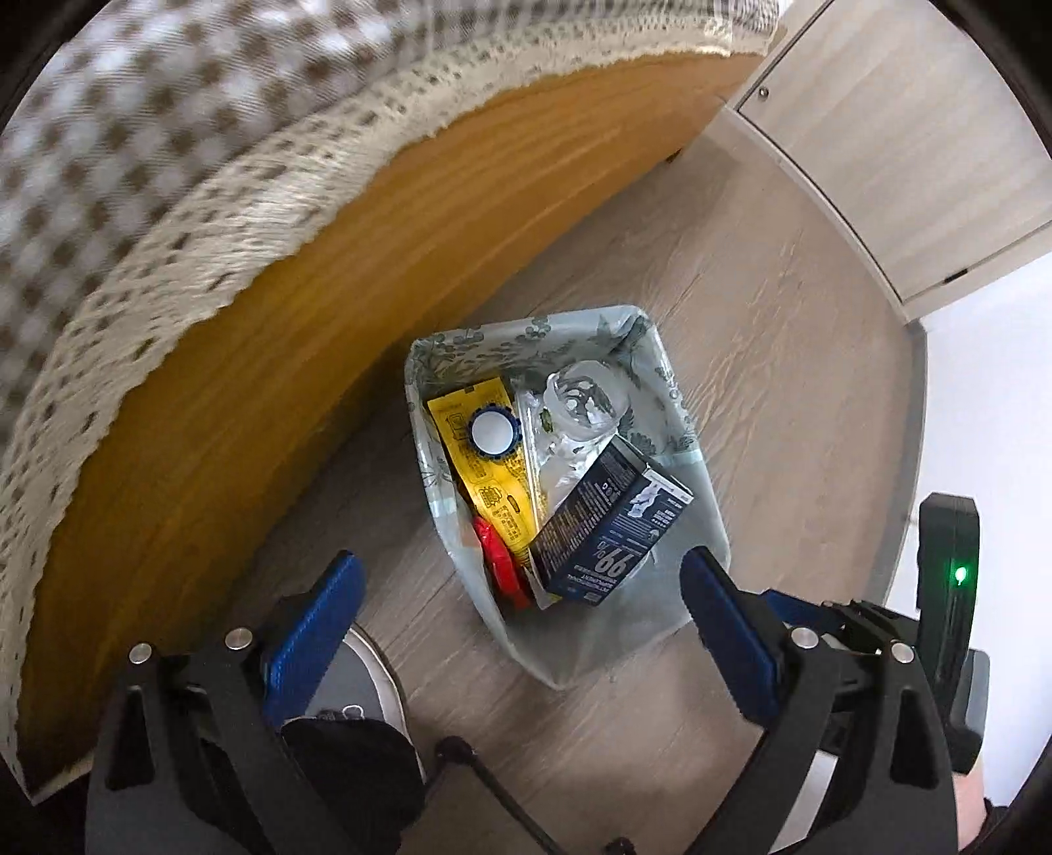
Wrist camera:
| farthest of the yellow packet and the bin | the yellow packet |
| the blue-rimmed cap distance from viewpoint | 35 cm |
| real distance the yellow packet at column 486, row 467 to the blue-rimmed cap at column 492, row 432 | 3 cm |
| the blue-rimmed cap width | 4 cm |
